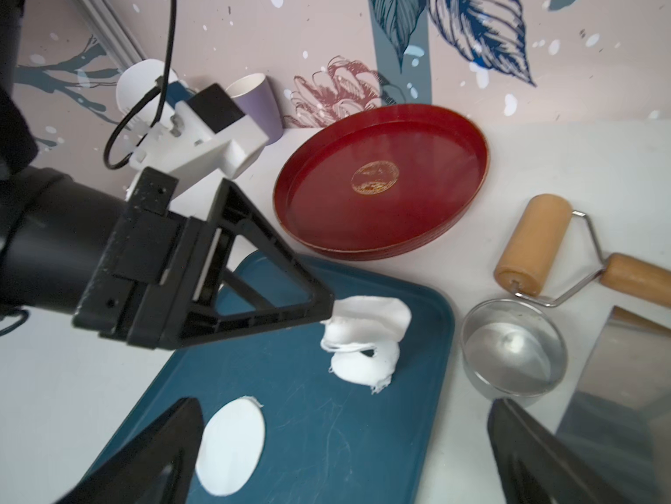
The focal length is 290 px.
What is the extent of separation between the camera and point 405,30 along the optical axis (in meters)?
0.42

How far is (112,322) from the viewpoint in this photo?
0.362 feet

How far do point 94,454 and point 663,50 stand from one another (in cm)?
73.3

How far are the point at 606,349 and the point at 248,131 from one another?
30.5 cm

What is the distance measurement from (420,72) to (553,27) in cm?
16.9

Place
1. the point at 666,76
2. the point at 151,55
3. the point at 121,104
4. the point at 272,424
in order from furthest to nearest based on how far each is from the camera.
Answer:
the point at 151,55
the point at 121,104
the point at 666,76
the point at 272,424

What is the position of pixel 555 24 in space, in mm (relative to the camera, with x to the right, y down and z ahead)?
(271, -260, 346)

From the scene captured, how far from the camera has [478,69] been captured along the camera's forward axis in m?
0.41

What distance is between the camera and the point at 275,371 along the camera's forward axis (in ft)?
0.95

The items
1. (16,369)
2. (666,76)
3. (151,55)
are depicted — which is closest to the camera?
(666,76)

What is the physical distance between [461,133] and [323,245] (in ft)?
0.84

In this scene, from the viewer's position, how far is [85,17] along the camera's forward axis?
577 mm

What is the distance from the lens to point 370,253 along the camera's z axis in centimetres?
32.4

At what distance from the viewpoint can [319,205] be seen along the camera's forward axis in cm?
43.0

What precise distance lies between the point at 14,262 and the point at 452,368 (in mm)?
275

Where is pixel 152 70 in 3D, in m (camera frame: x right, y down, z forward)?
(-0.325, -0.302, 0.530)

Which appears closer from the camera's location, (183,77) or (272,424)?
(272,424)

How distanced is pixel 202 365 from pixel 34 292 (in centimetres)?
21.9

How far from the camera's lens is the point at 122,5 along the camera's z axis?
22.70 inches

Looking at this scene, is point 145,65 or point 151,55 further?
point 151,55

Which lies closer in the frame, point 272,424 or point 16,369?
point 272,424

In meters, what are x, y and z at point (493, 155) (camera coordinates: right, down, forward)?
(0.216, -0.123, 0.391)

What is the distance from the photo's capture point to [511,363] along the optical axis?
0.783 feet
